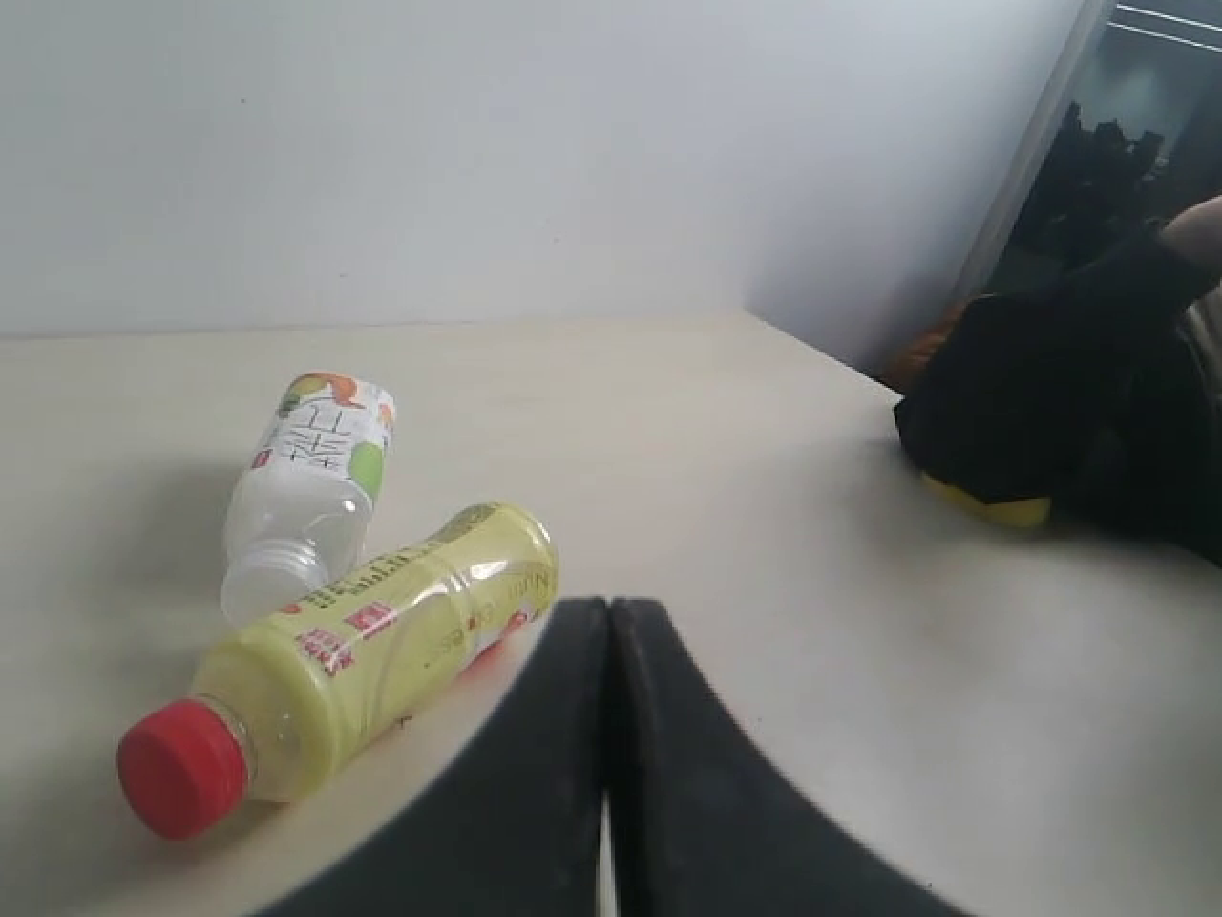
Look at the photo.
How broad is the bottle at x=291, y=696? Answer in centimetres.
5.6
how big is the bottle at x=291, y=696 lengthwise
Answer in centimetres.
19.6
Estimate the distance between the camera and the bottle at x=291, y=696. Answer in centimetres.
31.3
